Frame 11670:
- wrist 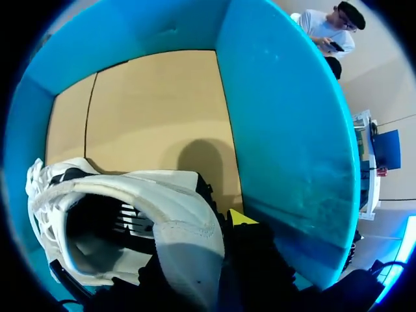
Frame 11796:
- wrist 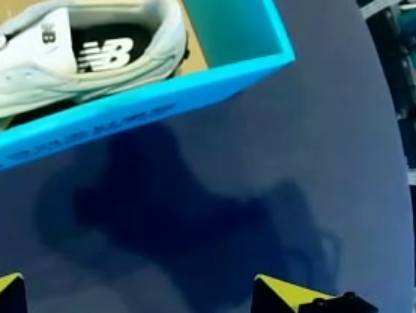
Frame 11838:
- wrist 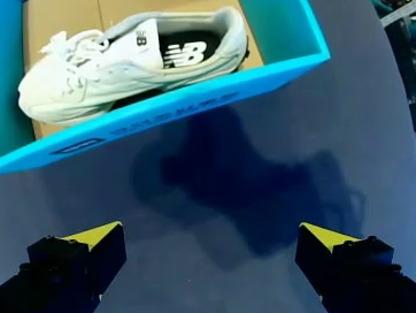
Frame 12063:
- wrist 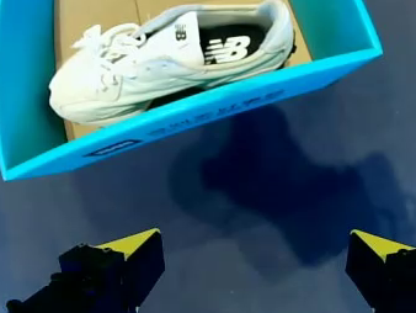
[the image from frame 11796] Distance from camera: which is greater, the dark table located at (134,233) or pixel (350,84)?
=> pixel (350,84)
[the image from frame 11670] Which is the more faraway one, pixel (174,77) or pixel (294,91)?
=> pixel (174,77)
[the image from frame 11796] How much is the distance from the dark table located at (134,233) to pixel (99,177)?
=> 69 millimeters
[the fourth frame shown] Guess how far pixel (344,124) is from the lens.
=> 314 millimeters
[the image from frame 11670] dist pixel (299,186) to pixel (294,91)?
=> 57 millimeters
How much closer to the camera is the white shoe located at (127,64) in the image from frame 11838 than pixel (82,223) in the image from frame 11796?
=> 102 millimeters
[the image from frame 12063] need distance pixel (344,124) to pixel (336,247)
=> 175 millimeters
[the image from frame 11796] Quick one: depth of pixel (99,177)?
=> 305 millimeters
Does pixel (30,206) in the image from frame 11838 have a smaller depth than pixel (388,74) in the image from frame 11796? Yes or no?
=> yes
